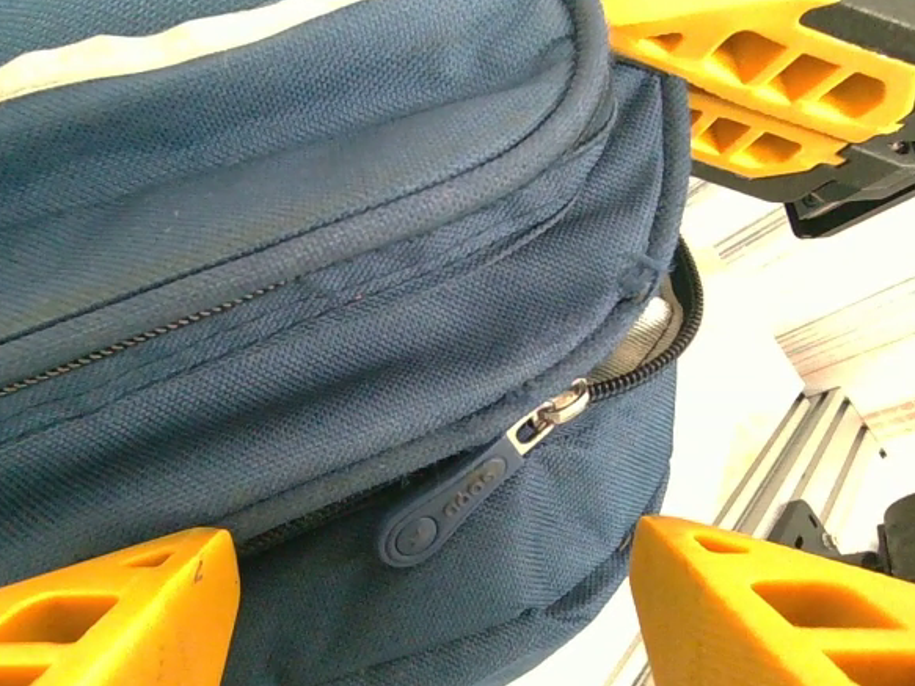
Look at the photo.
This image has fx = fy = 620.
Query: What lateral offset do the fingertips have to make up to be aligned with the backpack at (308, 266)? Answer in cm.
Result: left: 1.7
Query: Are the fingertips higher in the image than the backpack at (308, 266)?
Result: no
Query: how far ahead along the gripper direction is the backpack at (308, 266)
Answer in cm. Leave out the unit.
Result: 0.9
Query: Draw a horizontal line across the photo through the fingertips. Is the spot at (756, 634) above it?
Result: no
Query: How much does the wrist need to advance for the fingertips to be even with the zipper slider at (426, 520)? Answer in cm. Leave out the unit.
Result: 1.0
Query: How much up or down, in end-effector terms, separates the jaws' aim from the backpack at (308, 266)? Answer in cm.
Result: up: 4.3
